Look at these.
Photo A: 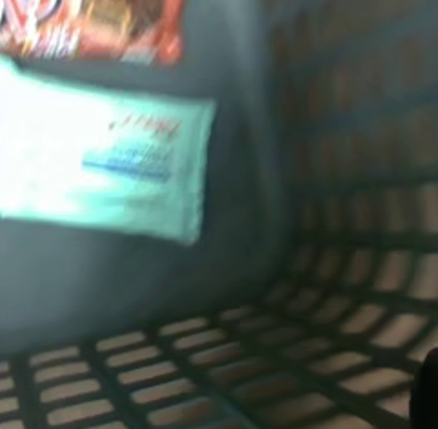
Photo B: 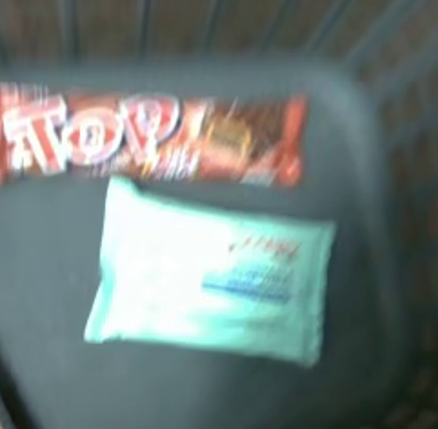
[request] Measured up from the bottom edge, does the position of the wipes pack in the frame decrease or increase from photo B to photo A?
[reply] increase
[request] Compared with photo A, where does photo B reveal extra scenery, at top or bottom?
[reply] top
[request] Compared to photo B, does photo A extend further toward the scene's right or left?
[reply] right
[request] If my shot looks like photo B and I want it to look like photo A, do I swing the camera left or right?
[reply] right
